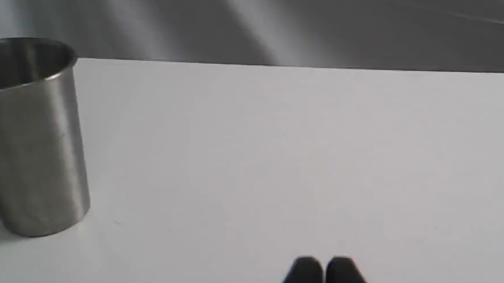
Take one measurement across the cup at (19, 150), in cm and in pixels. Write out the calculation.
True size: about 13.6 cm
Opposite edges: (9, 38), (27, 236)
Apparent size = sqrt((27 - 9)^2 + (236 - 38)^2) = 199 px
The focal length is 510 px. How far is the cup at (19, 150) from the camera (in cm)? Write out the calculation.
Distance = focal length * true size / apparent size = 510 * 13.6 / 199 = 34.9 cm
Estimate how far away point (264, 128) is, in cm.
53.3
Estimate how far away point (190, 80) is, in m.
0.613
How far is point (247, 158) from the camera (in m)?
0.480
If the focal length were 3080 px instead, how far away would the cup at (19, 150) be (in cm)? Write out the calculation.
Distance = focal length * true size / apparent size = 3080 * 13.6 / 199 = 210.5 cm
